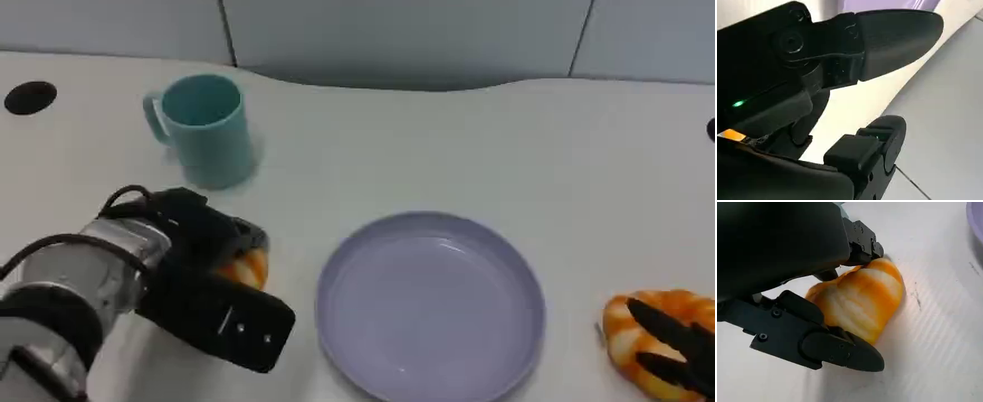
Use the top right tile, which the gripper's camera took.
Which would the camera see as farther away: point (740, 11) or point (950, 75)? Point (950, 75).
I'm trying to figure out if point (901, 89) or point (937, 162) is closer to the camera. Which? Point (937, 162).
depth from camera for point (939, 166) 57.0 cm.
